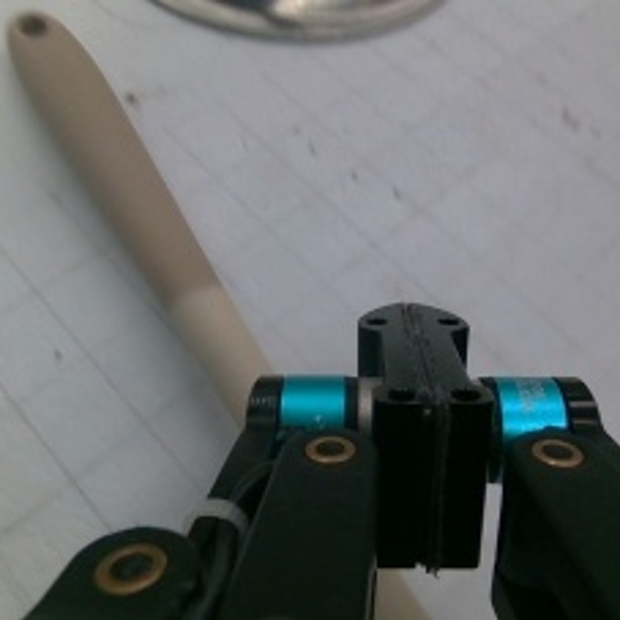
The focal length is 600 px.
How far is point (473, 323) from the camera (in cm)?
16.5
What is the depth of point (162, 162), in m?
0.177
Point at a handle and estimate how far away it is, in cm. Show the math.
Location: (66, 86)
Endpoints: (116, 226), (167, 194)
Apparent span = √((167 - 116)² + (226 - 194)²) = 60 px
Actual span ≈ 1.6 cm
Distance = focal length · actual span / apparent span = 600 · 1.6 / 60 = 16.0 cm
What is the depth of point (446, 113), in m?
0.201
